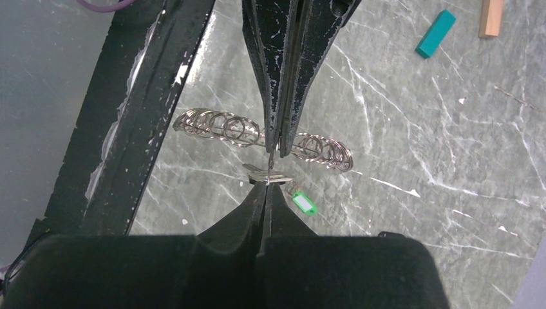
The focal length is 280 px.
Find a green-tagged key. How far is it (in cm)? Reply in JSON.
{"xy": [300, 199], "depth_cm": 45.0}
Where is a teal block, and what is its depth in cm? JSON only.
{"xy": [442, 24], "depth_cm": 44.7}
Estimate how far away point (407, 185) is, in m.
0.48
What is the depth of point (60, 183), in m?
0.41
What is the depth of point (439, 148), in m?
0.48
